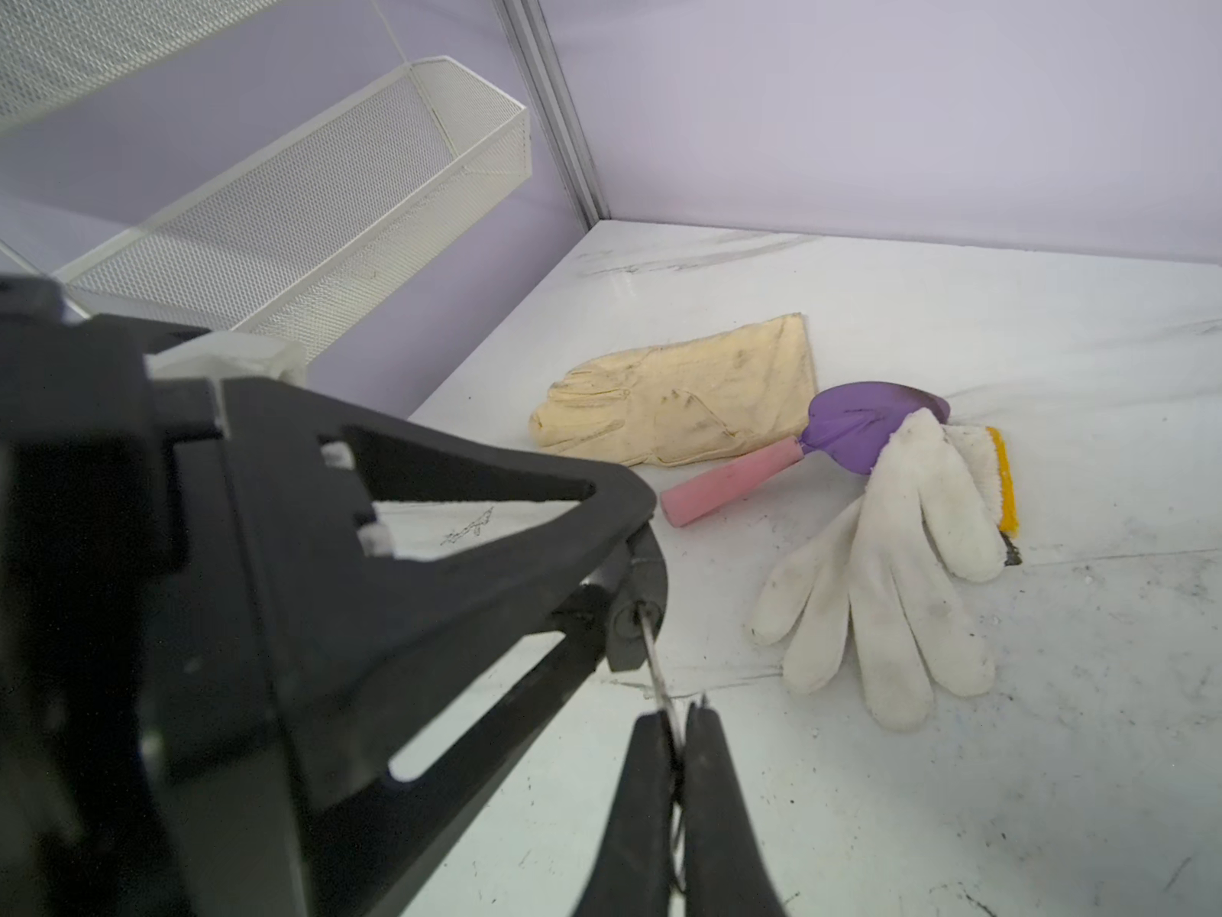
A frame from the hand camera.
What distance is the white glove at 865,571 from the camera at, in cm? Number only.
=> 29.0
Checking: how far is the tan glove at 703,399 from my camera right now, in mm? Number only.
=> 431
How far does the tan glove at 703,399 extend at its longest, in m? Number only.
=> 0.244
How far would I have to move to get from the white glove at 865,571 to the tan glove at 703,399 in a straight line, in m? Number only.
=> 0.193
